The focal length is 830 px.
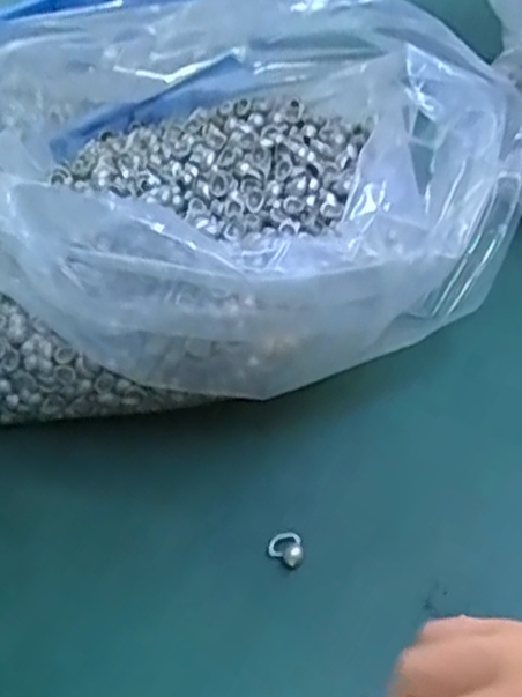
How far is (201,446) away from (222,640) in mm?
102

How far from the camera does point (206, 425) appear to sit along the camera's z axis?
1.424 ft

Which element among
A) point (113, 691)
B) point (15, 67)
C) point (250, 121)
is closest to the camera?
point (113, 691)

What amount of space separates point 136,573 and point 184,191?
212mm

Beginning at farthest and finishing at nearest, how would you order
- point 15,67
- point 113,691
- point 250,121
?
point 250,121 → point 15,67 → point 113,691

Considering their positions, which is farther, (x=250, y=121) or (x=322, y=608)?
(x=250, y=121)

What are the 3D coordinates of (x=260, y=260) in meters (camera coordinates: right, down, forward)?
(-0.001, -0.042, 0.412)

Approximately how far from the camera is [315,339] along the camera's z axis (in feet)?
1.40

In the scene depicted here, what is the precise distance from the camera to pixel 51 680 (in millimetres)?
362

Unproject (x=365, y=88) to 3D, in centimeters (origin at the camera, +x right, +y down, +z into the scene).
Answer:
(5.7, -14.2, 48.0)

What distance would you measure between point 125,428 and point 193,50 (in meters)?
0.21

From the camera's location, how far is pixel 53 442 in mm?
453

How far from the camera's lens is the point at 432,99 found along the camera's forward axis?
1.462 ft

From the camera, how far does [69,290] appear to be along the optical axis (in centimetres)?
38.8

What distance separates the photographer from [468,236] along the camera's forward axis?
421 millimetres

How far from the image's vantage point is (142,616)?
0.38m

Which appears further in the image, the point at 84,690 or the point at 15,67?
the point at 15,67

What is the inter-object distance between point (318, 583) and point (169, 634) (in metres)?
0.07

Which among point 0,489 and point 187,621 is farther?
point 0,489

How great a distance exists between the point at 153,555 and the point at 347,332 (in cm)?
14.9

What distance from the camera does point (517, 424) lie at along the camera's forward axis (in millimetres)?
453

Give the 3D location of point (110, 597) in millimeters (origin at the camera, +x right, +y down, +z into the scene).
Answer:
(-72, 119, 388)

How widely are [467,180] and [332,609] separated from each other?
217mm
